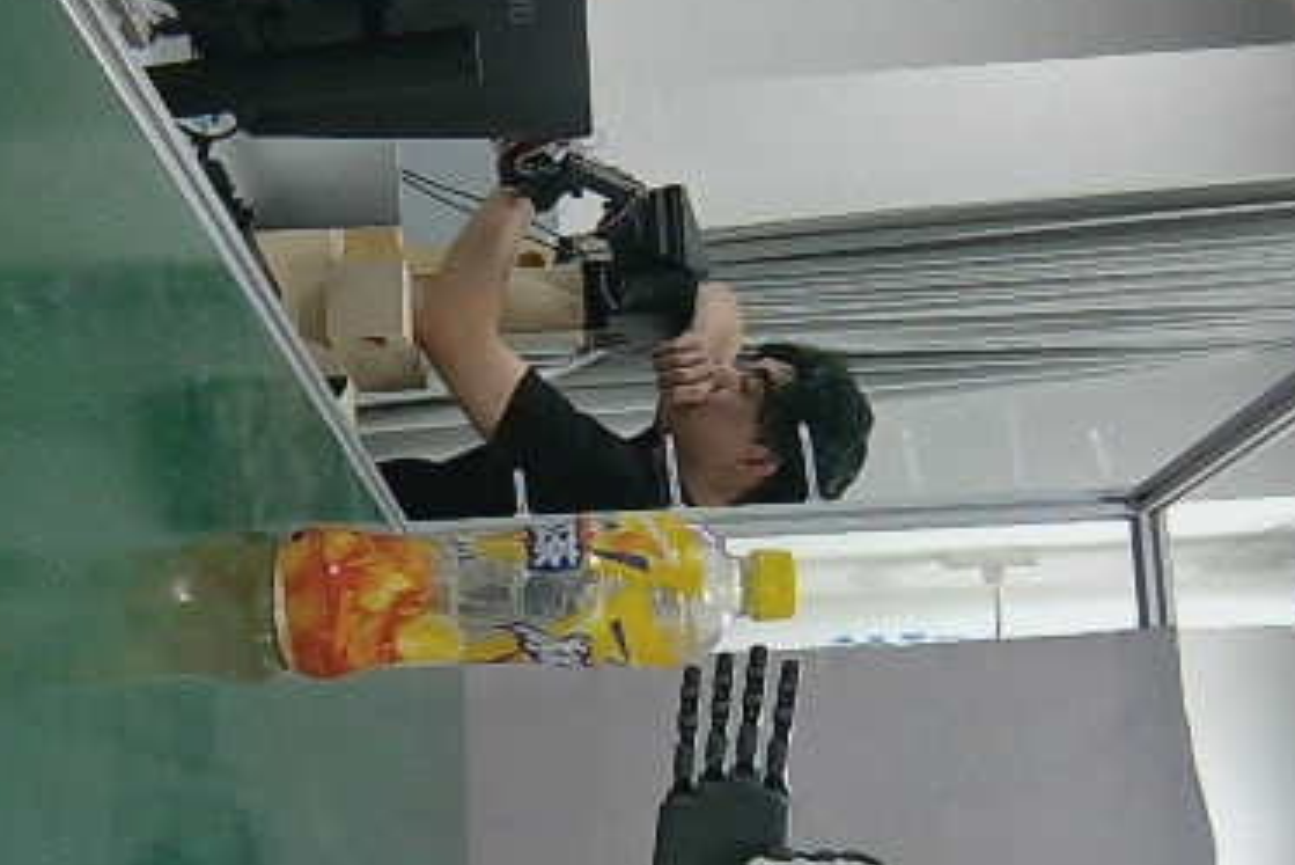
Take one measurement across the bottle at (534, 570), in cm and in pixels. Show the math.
True span ≈ 6.5 cm
Opposite edges: (533, 522), (537, 661)
Apparent span = √((537 - 533)² + (661 - 522)²) = 139 px
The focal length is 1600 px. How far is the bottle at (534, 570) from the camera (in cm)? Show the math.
Depth = focal length × true span / apparent span = 1600 × 6.5 / 139 = 74.8 cm
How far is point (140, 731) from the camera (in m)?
0.48
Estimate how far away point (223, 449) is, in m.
0.60
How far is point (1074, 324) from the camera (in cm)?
299.0
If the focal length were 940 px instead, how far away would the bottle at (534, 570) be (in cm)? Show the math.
Depth = focal length × true span / apparent span = 940 × 6.5 / 139 = 44.0 cm
